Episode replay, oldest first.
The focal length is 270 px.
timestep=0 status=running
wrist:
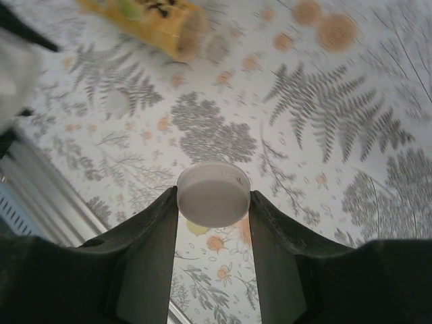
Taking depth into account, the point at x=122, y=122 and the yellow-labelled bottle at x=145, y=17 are 14.0 cm apart.
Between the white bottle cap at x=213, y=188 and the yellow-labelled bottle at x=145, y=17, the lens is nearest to the white bottle cap.
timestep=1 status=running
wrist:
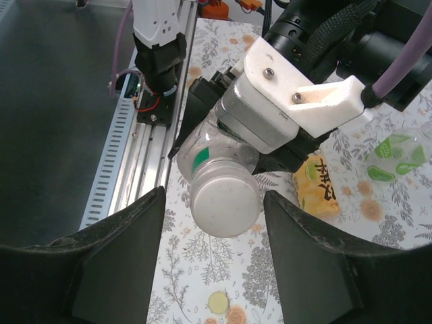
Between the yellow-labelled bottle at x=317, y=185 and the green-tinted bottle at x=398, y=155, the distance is 13.8 cm.
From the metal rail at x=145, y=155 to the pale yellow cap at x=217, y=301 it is 28.5 cm.
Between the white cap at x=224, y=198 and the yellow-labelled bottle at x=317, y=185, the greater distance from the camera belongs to the yellow-labelled bottle.
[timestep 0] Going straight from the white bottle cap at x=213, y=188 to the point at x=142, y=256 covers 6.2 cm.
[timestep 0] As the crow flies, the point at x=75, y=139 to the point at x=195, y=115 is 19.0 cm.
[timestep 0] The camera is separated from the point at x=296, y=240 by 7.9 cm.
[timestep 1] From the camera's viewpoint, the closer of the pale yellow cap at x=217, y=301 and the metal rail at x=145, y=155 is the pale yellow cap.
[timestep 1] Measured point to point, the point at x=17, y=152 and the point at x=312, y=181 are 54.2 cm apart.
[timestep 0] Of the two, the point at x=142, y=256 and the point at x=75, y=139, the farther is the point at x=75, y=139.
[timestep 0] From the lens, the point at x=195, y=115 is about 33.2 cm away.
